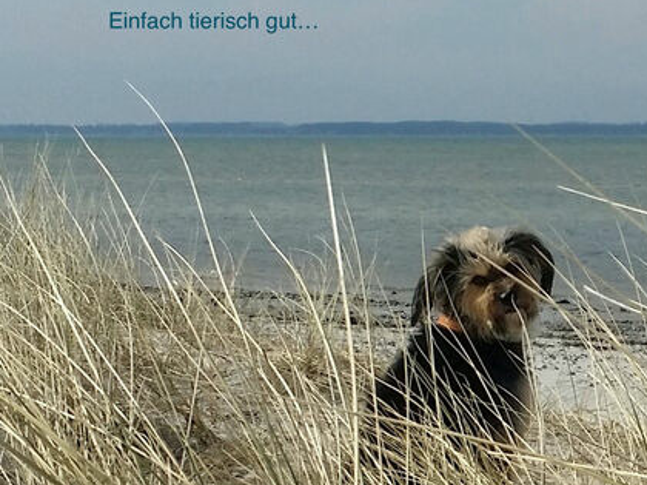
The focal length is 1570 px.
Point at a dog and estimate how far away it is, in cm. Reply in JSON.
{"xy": [470, 341], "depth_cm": 209.8}
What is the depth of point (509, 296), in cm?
221.4
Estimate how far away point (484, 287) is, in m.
2.222
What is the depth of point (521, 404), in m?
2.148
